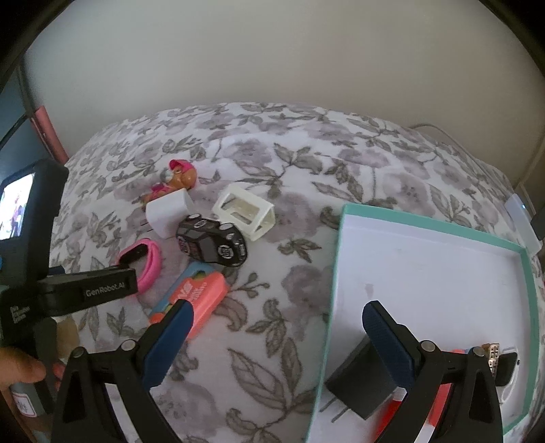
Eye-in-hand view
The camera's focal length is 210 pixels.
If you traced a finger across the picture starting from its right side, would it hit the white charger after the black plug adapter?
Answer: yes
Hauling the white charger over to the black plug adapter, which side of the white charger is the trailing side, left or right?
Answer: left
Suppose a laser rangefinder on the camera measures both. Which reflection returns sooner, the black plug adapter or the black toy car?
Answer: the black plug adapter
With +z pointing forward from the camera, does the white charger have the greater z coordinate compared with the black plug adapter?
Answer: yes
